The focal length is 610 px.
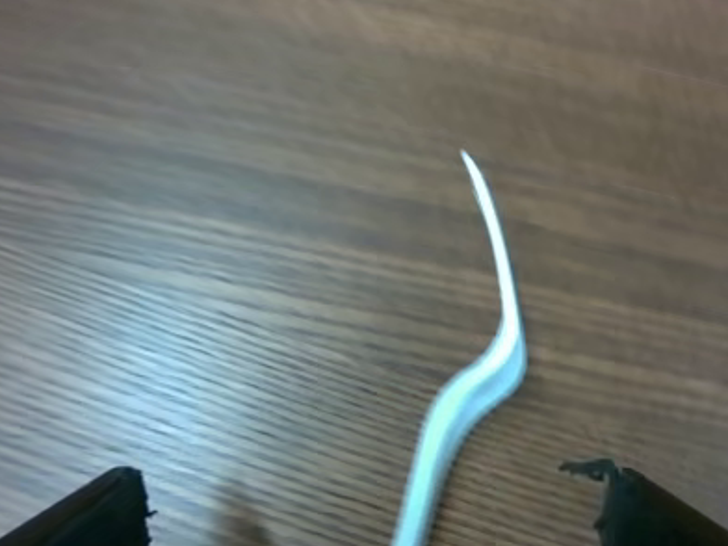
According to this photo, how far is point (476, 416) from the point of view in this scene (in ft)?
0.452

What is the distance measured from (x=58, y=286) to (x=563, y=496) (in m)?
0.130

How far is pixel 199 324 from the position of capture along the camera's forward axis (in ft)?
0.483

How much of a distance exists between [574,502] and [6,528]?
0.411ft

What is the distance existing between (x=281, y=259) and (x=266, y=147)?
33 mm

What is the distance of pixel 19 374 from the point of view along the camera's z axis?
144mm

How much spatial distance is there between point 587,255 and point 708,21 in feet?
0.283

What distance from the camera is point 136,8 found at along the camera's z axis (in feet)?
0.595

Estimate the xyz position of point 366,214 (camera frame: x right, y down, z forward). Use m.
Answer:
(0.001, -0.015, 0.156)

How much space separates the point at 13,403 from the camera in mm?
142

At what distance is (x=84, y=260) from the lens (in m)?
0.154

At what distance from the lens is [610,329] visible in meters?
0.144

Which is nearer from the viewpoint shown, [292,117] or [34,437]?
[34,437]

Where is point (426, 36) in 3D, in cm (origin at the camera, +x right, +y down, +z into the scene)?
(1.8, -6.9, 17.5)

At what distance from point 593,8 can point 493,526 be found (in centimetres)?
14.8

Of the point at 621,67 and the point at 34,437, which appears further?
the point at 621,67

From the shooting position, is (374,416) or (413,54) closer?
(374,416)

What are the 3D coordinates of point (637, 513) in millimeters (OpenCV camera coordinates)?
(38, 33, 81)

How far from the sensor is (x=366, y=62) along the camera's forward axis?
0.172 m

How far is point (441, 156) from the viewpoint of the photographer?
16.1 centimetres

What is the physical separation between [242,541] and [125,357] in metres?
0.051
